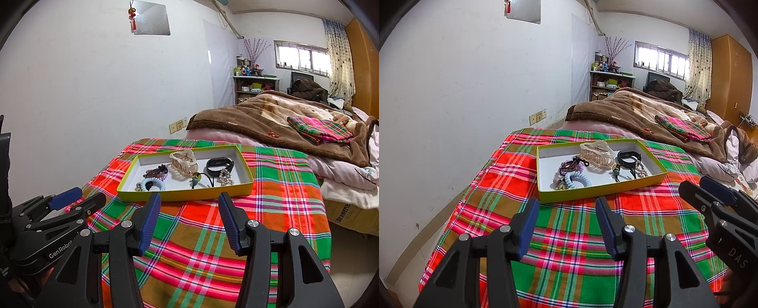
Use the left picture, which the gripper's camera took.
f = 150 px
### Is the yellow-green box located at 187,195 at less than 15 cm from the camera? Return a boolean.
False

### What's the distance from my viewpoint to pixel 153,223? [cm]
9.2 cm.

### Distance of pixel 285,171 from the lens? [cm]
30.4 cm.

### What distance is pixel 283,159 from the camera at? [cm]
34.1 cm.

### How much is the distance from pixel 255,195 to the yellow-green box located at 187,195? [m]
0.135 m.

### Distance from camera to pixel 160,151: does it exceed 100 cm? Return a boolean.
False

